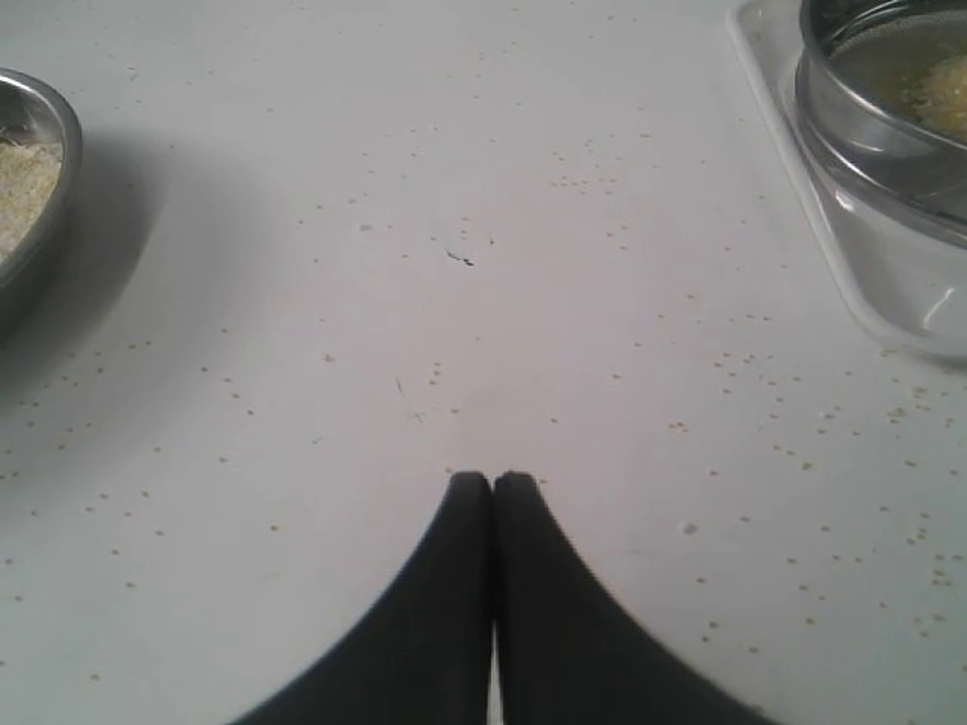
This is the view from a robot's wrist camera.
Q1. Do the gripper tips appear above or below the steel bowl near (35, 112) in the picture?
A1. Below

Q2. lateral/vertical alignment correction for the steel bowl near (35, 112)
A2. Left 0.220m; up 0.042m

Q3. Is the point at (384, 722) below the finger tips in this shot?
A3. Yes

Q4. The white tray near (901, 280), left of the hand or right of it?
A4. Right

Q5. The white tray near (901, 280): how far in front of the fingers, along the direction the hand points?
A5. 0.185m

